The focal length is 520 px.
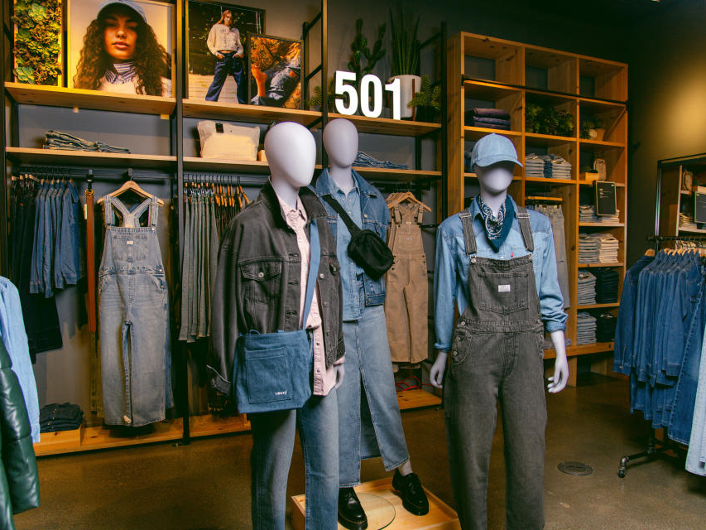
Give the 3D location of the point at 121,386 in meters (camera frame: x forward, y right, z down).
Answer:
(3.52, -1.56, 0.82)

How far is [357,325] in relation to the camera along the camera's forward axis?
245 centimetres

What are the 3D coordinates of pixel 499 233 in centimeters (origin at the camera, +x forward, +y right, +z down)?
(211, 60, -13)

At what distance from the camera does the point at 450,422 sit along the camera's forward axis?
6.92 feet

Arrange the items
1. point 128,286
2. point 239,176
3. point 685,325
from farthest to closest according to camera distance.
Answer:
point 239,176 → point 128,286 → point 685,325

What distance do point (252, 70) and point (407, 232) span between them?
5.71 feet

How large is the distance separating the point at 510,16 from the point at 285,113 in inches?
115

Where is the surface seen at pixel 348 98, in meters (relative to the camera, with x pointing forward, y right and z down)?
(4.18, -0.04, -1.35)

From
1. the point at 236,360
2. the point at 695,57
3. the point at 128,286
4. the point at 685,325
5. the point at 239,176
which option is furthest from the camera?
the point at 695,57

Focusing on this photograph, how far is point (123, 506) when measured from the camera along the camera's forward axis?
9.31 ft

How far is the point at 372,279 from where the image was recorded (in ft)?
8.18

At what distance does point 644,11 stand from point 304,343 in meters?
5.77

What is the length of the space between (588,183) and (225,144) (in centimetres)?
363

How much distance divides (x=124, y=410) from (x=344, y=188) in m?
2.22

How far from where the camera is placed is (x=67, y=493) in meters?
2.98

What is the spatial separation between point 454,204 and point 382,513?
2928mm

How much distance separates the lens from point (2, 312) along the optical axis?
5.42 ft

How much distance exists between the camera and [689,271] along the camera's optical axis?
2.95 meters

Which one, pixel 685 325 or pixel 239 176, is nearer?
pixel 685 325

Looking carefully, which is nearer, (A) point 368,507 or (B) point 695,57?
(A) point 368,507

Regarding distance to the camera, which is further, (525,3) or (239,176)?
(525,3)

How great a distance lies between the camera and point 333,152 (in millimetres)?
2585

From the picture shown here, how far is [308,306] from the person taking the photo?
5.92ft
